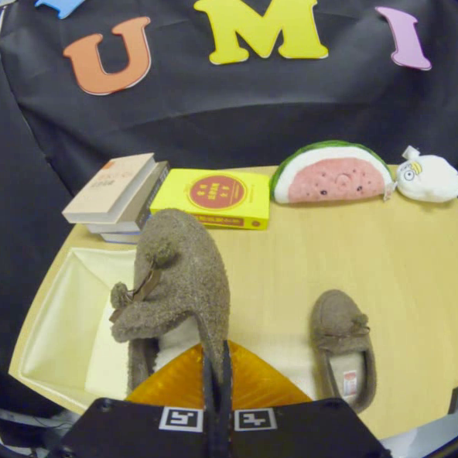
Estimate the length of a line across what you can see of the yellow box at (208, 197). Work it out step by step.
Actual size: about 25.8 cm
Opposite edges: (157, 193), (268, 202)
Size in pixels = sqrt((268 - 157)^2 + (202 - 193)^2) = 111 px
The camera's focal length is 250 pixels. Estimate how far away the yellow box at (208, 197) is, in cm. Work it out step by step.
Depth = focal length * actual size / size in pixels = 250 * 25.8 / 111 = 58.1 cm
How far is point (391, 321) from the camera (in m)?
0.322
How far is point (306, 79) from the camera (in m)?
0.592
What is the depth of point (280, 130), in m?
0.743
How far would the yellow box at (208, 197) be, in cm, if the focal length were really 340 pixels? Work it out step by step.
Depth = focal length * actual size / size in pixels = 340 * 25.8 / 111 = 79.0 cm
